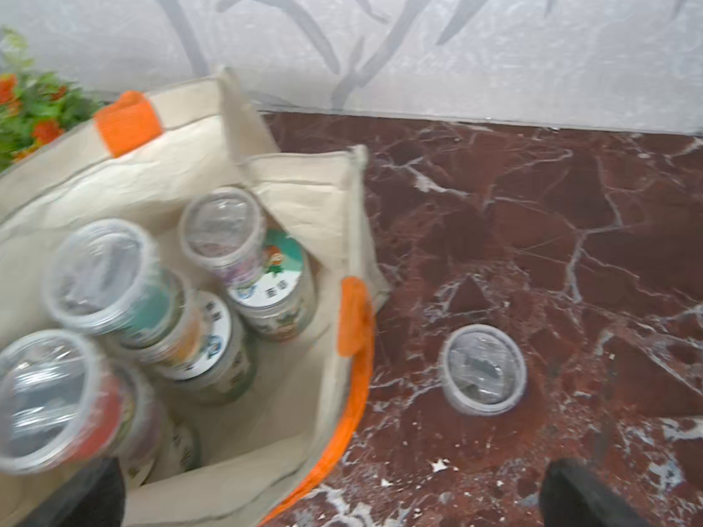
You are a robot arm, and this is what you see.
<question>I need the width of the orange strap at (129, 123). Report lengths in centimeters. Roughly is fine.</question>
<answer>4 cm</answer>
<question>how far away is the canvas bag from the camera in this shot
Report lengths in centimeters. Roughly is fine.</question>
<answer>30 cm</answer>
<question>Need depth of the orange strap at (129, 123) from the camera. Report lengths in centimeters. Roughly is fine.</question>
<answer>29 cm</answer>
